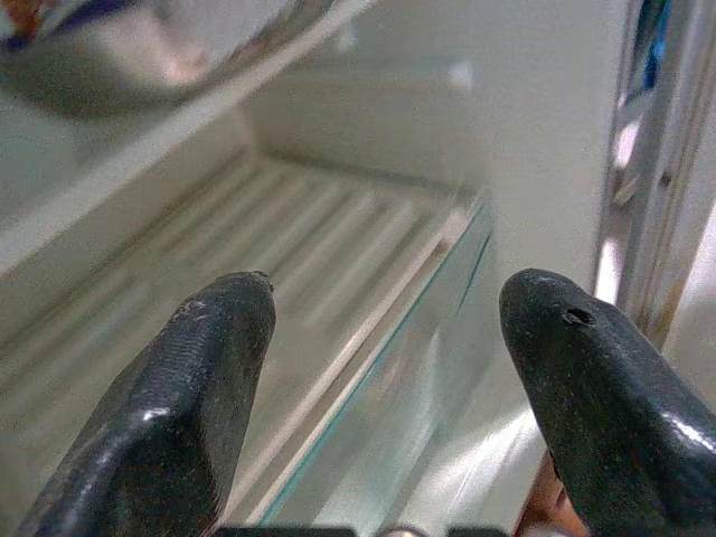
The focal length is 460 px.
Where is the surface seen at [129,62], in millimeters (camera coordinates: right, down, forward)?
(-64, -56, 121)

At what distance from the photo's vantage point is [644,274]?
0.333 meters

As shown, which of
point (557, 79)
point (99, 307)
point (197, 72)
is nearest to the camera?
point (197, 72)

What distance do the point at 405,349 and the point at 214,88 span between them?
0.215 meters

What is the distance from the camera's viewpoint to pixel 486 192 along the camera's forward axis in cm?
35.1

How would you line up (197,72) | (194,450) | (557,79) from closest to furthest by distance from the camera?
1. (194,450)
2. (197,72)
3. (557,79)

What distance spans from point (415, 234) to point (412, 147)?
88 mm

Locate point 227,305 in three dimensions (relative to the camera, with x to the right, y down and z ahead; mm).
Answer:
(-24, 7, 78)

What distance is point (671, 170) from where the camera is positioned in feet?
0.877

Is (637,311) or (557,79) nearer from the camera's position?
(557,79)

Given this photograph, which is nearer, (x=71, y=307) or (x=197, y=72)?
(x=197, y=72)

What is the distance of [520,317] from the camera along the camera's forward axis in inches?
3.64

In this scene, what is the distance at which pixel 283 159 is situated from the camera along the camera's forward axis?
1.418 ft

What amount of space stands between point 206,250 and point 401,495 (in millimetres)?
271

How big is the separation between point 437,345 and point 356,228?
11.5 centimetres

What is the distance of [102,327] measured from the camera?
1.071ft

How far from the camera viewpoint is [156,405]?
5.7 centimetres

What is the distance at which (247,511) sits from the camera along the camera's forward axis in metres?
0.218

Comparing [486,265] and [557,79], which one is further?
[486,265]

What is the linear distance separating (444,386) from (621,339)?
0.352 metres

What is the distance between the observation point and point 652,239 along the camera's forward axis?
0.308 m

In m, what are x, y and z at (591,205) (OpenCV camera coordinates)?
(0.160, -0.044, 0.312)

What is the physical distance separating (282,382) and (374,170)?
224 mm
